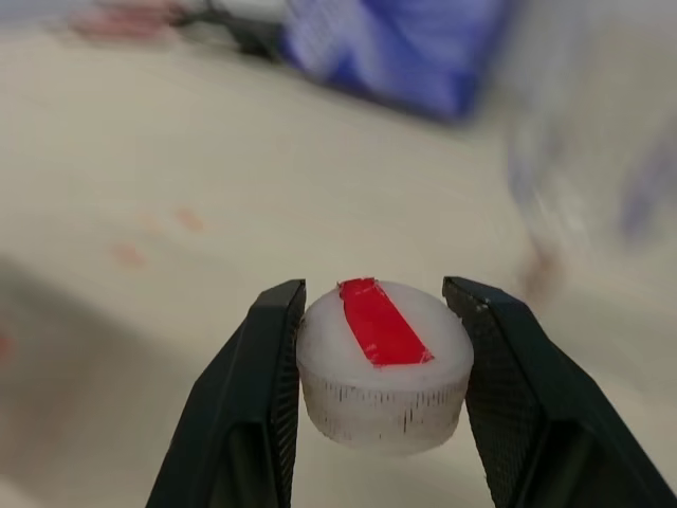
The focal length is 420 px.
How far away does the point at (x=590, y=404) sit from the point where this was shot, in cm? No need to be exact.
The point at (x=590, y=404) sits about 6 cm away.
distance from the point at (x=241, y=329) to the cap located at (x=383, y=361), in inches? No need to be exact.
Looks like 1 in.
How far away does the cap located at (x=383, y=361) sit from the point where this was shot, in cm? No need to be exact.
The camera is 7 cm from the cap located at (x=383, y=361).
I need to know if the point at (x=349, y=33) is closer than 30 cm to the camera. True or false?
False.
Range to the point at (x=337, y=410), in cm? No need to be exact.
Depth: 7 cm.
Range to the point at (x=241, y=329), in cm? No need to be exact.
Depth: 8 cm.
